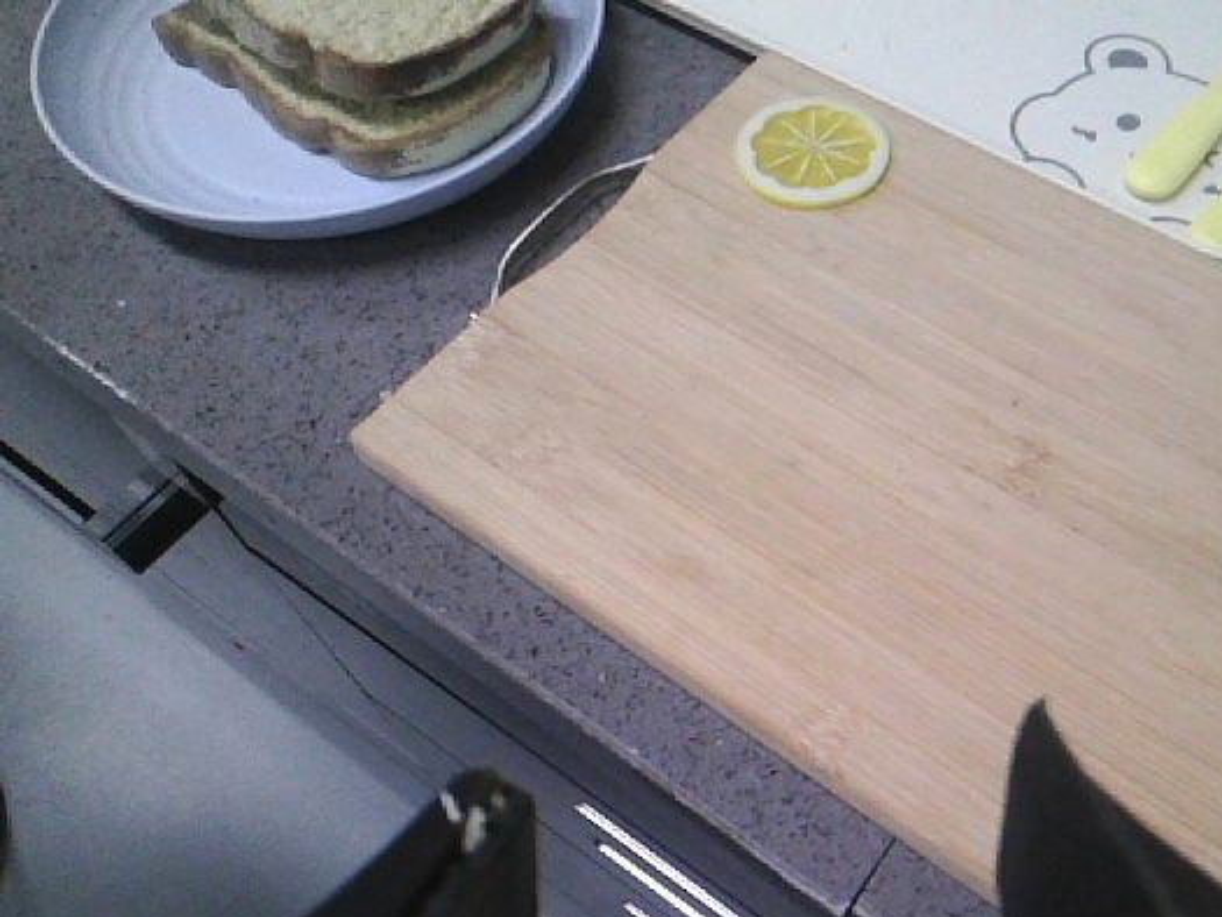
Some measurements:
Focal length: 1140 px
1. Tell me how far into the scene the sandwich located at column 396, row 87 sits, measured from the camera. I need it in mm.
Estimated at 426 mm.
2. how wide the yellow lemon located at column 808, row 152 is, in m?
About 0.057 m across.
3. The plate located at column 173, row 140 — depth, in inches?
Roughly 18.4 in from the viewpoint.
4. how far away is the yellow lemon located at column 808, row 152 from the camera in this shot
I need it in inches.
17.2 in from the camera.
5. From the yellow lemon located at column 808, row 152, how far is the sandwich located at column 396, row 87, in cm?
About 15.4 cm apart.
